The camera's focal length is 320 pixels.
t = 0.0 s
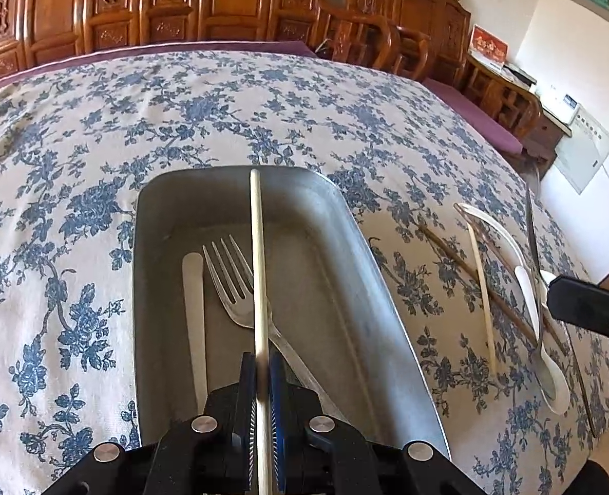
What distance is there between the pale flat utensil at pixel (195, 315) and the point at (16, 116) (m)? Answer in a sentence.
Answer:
The straight-line distance between the pale flat utensil at pixel (195, 315) and the point at (16, 116) is 0.442 meters.
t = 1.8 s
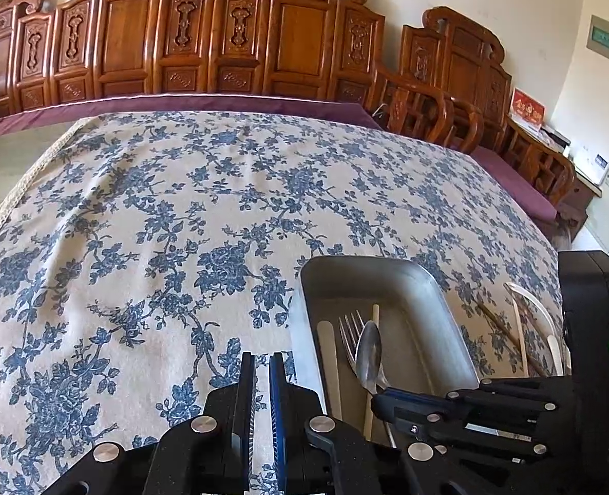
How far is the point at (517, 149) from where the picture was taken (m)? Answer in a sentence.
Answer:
From the viewpoint of this photo, the point at (517, 149) is 1.320 meters away.
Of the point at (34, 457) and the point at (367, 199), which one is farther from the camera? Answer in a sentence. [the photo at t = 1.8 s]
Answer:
Comparing the point at (34, 457) and the point at (367, 199), the more distant object is the point at (367, 199).
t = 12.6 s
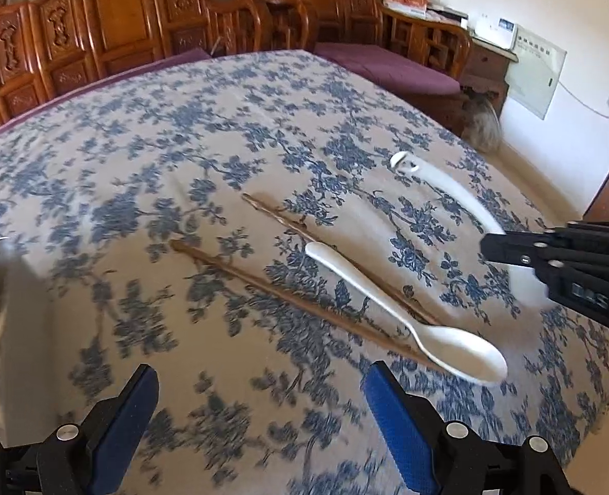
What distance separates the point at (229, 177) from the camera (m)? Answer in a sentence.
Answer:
The z-distance from the camera to the point at (229, 177) is 0.275 meters.
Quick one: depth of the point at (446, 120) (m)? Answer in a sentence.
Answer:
The point at (446, 120) has a depth from the camera of 1.054 meters.
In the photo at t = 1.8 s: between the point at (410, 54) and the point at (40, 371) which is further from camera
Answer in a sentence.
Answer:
As for the point at (410, 54) and the point at (40, 371), the farther away is the point at (410, 54).
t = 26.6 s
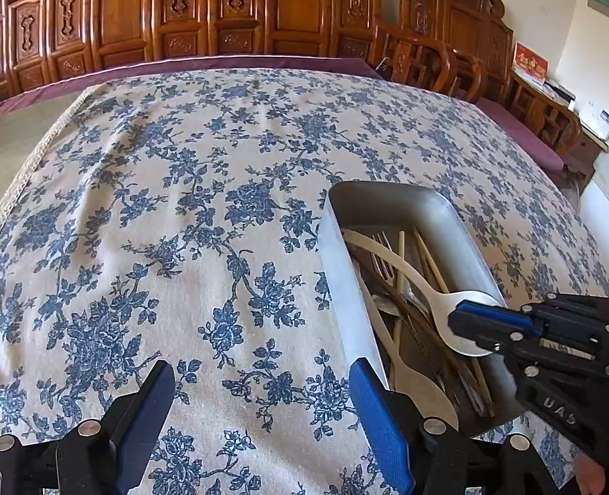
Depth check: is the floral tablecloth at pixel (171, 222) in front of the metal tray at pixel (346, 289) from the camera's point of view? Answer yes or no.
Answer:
No
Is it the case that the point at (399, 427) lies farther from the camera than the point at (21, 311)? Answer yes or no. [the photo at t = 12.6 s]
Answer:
No
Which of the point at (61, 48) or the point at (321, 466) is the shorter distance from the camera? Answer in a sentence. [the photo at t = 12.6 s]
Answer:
Of the point at (321, 466) and the point at (61, 48), the one nearer the lens is the point at (321, 466).
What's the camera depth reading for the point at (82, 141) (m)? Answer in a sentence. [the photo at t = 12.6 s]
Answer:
The point at (82, 141) is at a depth of 0.330 meters.
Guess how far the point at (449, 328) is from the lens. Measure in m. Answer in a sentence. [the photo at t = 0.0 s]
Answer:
The point at (449, 328) is at a depth of 0.219 meters.
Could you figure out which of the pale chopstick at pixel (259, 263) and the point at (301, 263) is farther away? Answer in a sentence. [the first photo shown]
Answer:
Of the two, the pale chopstick at pixel (259, 263) and the point at (301, 263), the farther is the point at (301, 263).
